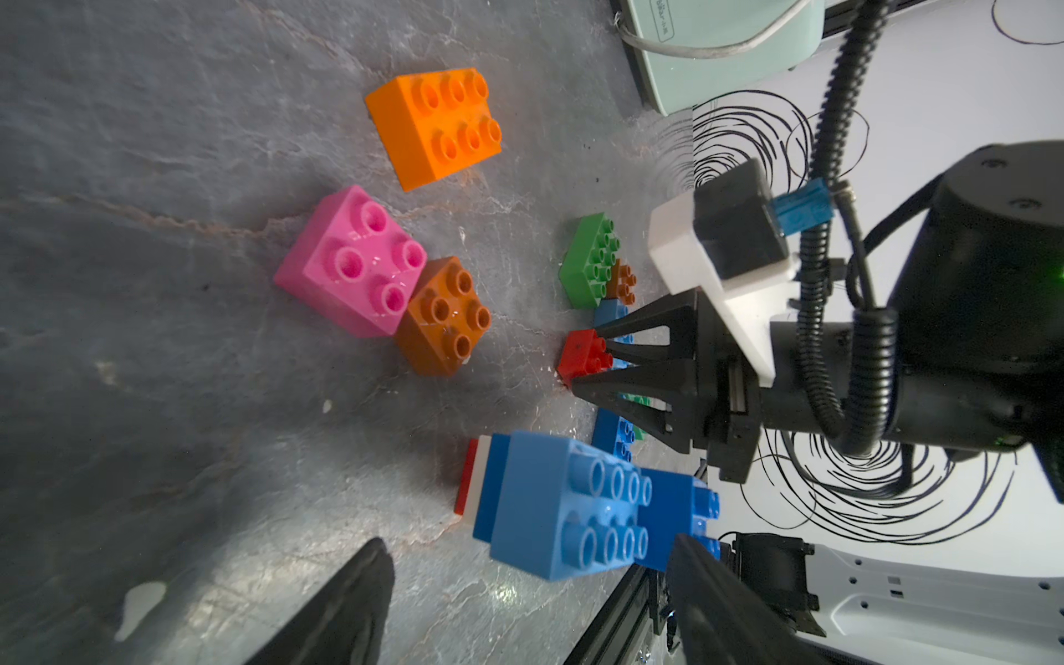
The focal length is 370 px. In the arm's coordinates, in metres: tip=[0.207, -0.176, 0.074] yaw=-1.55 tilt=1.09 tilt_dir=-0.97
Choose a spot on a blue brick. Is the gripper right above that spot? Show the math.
Blue brick: at (567, 532)
Going straight down, the gripper lands at: (528, 547)
Gap right in the picture ≈ 0.003 m
Gap up in the picture ≈ 0.005 m
Picture right, in the arm's axes = (cos(yaw), sin(yaw)) = (cos(-1.55), sin(-1.55)) = (0.021, -1.000)
Picture up, in the arm's axes = (-sin(yaw), cos(yaw)) = (1.000, 0.021)
Move = gap right × picture right + gap up × picture up = 0.003 × (0.021, -1.000) + 0.005 × (1.000, 0.021) = (0.005, -0.003) m
Target = tip + move = (0.207, -0.176) + (0.005, -0.003) = (0.212, -0.179) m
Distance to move = √(0.005² + (-0.003)²) = 0.006 m
Lined up (within 0.02 m)? 0.006 < 0.02, so yes
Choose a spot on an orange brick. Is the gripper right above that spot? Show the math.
Orange brick: at (438, 130)
Going straight down, the gripper lands at: (528, 547)
Gap right in the picture ≈ 0.016 m (measured in the arm's xy plane; from this camera angle, the point appears left of the landing spot)
Gap up in the picture ≈ 0.124 m
Picture right, in the arm's axes = (cos(yaw), sin(yaw)) = (cos(-1.55), sin(-1.55)) = (0.021, -1.000)
Picture up, in the arm's axes = (-sin(yaw), cos(yaw)) = (1.000, 0.021)
Move = gap right × picture right + gap up × picture up = 0.016 × (0.021, -1.000) + 0.124 × (1.000, 0.021) = (0.124, -0.013) m
Target = tip + move = (0.207, -0.176) + (0.124, -0.013) = (0.331, -0.189) m
Distance to move = √(0.124² + (-0.013)²) = 0.125 m
Lined up (within 0.02 m)? 0.125 ≥ 0.02, so no
